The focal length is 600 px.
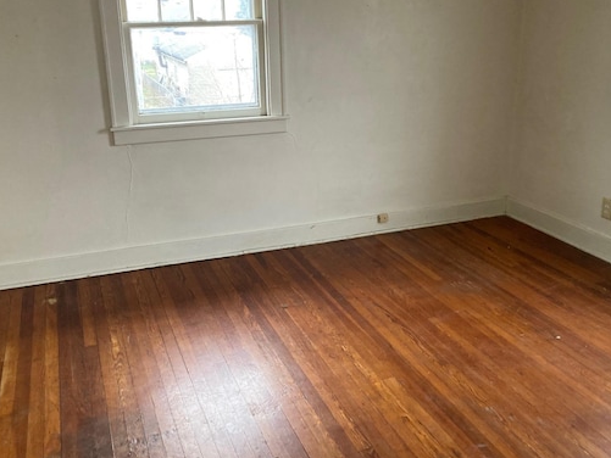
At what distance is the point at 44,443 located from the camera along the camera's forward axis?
218 centimetres

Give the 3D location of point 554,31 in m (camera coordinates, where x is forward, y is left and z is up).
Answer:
(3.84, -1.60, 1.27)

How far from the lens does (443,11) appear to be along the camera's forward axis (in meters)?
3.88

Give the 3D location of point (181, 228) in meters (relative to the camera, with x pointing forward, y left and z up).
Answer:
(3.69, 0.75, 0.00)

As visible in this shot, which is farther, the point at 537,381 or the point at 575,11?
the point at 575,11

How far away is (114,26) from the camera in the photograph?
126 inches

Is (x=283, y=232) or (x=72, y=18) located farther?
(x=283, y=232)

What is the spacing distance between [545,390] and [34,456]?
194 cm

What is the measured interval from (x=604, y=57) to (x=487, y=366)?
208 cm

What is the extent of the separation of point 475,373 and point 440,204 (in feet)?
6.42

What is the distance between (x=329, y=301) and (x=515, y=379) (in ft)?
3.49

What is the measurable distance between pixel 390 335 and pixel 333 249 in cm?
115

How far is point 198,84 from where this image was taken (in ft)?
11.5

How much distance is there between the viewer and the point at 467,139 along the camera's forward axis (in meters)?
4.24

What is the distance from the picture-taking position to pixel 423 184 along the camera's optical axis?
4229 millimetres

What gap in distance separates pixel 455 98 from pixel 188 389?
270 cm

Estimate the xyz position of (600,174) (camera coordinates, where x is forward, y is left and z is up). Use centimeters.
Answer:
(366, -181, 33)

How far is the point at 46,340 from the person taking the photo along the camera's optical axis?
2.88m

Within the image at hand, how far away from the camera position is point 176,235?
12.1 feet

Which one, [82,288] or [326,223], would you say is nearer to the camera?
[82,288]

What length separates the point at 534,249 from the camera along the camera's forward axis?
3852mm

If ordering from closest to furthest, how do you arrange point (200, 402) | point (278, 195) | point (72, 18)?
point (200, 402) < point (72, 18) < point (278, 195)

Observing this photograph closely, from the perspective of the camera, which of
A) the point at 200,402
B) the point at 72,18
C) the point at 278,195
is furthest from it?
the point at 278,195
